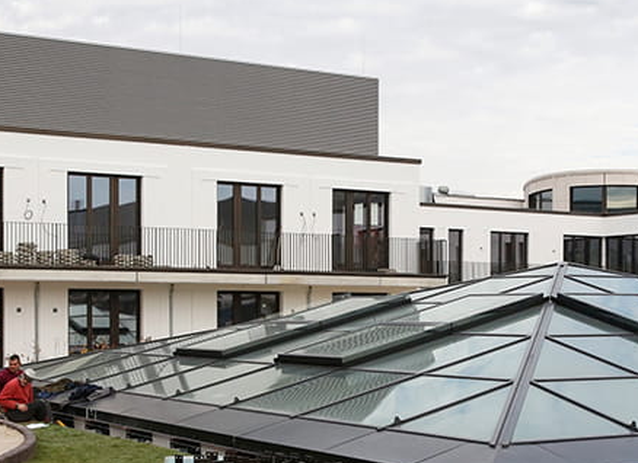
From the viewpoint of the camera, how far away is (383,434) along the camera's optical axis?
10011 millimetres

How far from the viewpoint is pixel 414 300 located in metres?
16.4

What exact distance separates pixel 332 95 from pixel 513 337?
33556mm

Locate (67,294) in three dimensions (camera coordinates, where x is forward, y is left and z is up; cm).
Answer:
(2997, 690, -175)

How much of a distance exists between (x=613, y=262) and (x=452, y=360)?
34.6 meters

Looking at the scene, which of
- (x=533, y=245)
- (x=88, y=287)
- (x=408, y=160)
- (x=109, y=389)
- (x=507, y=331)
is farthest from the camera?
(x=533, y=245)

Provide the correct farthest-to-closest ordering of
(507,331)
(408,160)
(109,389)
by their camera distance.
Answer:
(408,160) > (109,389) > (507,331)

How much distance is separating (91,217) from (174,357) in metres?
14.8

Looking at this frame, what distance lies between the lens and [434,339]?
13123 mm

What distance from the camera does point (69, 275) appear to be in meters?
28.8

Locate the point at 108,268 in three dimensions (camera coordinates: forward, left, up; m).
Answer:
(29.42, 5.68, -1.01)

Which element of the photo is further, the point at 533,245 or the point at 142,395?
the point at 533,245

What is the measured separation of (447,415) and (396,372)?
1909 millimetres

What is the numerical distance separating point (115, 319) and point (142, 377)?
51.2 feet

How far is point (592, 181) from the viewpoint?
2069 inches

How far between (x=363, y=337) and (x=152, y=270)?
16.7 meters

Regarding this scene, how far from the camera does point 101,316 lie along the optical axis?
30.5 m

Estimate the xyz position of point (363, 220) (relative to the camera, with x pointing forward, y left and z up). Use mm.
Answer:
(35562, -1460, 357)

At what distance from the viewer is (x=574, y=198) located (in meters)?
52.9

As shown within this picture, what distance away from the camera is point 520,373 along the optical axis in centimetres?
1083

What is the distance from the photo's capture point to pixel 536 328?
485 inches

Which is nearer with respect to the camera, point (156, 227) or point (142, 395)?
point (142, 395)

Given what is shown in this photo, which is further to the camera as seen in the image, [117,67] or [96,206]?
[117,67]
